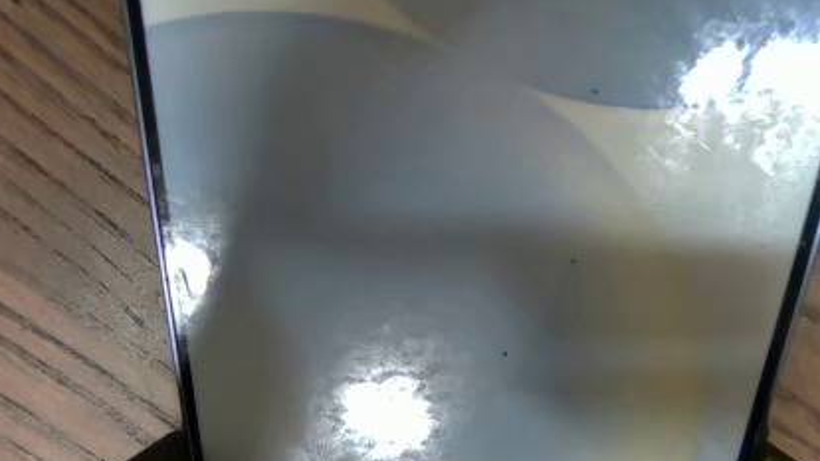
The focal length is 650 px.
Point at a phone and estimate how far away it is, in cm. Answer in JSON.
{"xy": [500, 93], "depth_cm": 7.2}
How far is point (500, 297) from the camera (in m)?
0.081
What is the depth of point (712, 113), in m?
0.073
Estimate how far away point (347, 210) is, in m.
0.077
